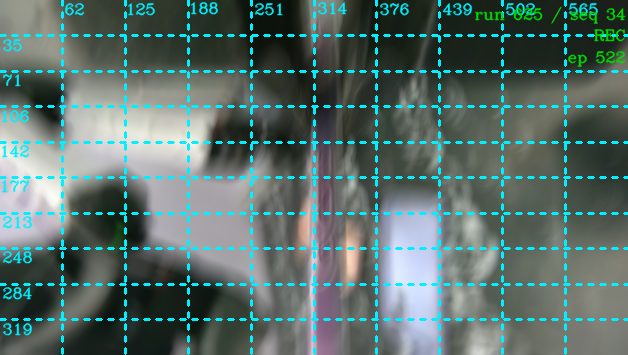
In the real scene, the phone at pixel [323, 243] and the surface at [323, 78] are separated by 2.2 inches, point to point.
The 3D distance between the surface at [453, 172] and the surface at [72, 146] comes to 29.5 inches.
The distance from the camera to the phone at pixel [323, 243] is 3.6 inches.
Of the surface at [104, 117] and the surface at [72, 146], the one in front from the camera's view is the surface at [104, 117].
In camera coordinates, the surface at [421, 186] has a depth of 12.8 inches.
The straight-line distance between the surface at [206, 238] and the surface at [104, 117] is 14.3 inches.
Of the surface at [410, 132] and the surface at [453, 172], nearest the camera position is the surface at [453, 172].
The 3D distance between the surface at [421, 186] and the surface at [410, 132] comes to 2.3 inches.
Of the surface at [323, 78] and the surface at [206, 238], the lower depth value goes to the surface at [323, 78].
